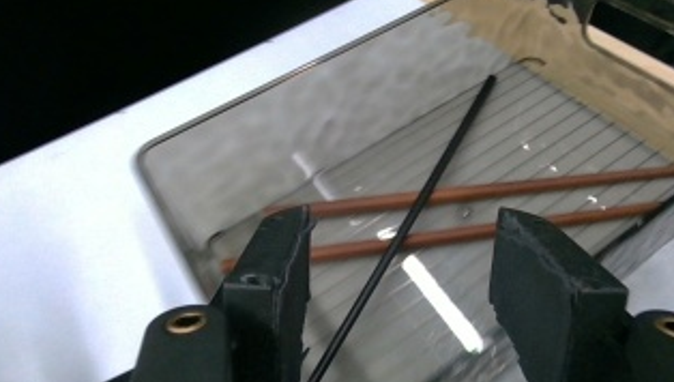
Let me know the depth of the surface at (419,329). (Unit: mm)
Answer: 217 millimeters
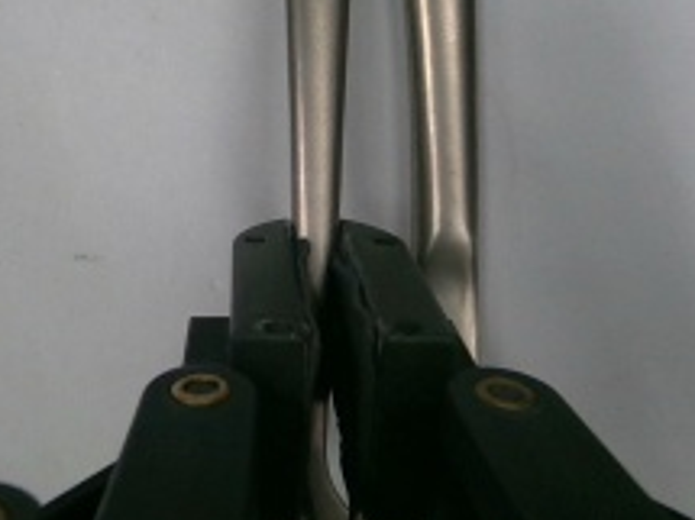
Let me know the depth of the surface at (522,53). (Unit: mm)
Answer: 130 millimeters
